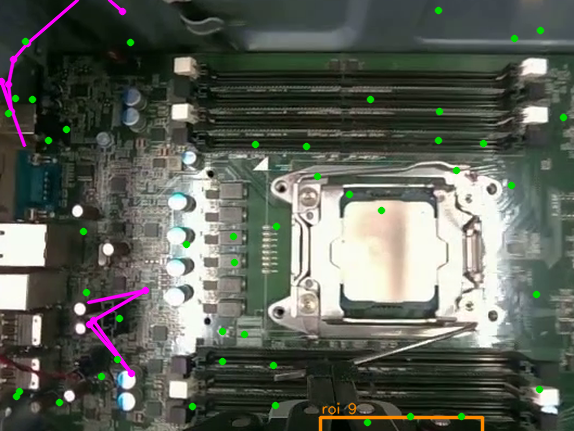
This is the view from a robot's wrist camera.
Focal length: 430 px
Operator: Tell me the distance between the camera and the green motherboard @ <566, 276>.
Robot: 186 mm.
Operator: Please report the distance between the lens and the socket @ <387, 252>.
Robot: 184 mm.
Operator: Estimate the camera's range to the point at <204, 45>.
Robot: 198 mm.
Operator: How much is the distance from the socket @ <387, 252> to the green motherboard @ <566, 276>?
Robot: 83 mm.
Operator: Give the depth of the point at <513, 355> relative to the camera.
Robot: 182 mm.
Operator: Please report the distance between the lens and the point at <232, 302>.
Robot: 194 mm.
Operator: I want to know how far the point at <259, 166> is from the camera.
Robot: 198 mm.
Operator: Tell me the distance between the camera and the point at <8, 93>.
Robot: 185 mm.
